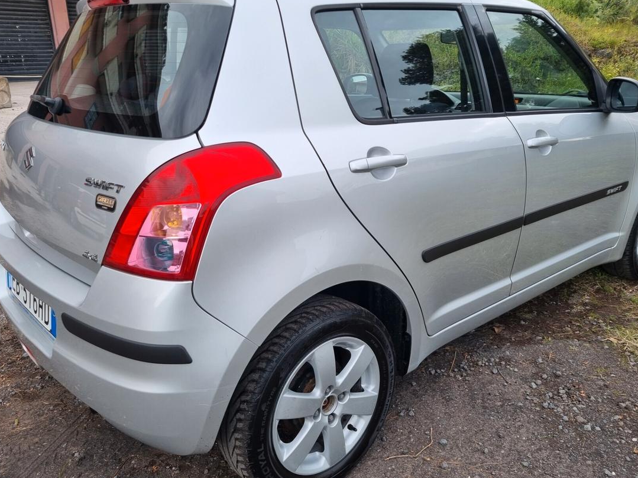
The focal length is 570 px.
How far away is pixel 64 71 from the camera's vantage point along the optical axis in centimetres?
220

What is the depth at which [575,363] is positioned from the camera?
2.82 meters

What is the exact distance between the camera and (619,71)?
33.1 feet

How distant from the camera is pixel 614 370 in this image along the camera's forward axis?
2750 mm

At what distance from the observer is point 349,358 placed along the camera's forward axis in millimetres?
2057

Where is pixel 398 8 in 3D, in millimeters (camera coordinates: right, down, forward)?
(314, -913, 2248)

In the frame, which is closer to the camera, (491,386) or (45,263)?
(45,263)

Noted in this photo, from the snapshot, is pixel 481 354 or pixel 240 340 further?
pixel 481 354

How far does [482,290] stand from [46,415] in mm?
1929

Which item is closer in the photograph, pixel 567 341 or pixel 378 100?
pixel 378 100

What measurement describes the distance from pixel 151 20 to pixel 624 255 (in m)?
3.03

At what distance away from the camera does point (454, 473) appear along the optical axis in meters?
2.13

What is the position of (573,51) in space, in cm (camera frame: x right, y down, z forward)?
(133, -98, 293)

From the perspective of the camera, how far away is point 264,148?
1.72m

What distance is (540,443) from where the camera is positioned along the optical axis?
2.27 meters

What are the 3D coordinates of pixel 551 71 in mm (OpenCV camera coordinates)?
(1200, -864, 2906)

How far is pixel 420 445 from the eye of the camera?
7.48ft

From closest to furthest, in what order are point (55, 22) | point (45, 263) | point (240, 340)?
point (240, 340)
point (45, 263)
point (55, 22)

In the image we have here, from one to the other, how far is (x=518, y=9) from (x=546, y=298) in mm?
1742

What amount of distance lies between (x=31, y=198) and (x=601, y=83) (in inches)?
108

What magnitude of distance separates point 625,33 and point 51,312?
13197 mm

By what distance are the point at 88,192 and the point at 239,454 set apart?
91cm

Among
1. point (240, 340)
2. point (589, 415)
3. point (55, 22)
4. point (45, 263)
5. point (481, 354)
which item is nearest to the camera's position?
point (240, 340)
